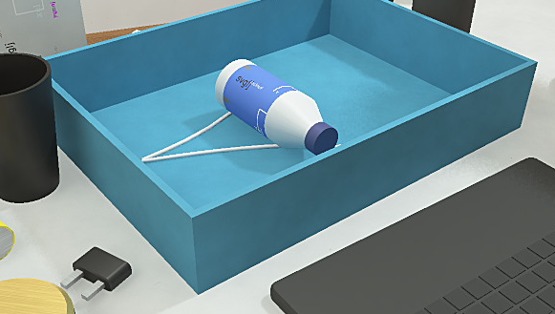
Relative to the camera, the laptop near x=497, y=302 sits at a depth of 480 millimeters.
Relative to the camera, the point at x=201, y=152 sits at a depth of 648 millimeters.
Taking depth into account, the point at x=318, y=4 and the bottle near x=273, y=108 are 277 millimeters apart.
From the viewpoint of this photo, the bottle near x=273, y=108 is 626 millimeters away.
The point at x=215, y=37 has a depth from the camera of 775 millimeters.
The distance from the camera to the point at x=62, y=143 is 650 millimeters.
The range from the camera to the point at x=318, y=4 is 855 millimeters.
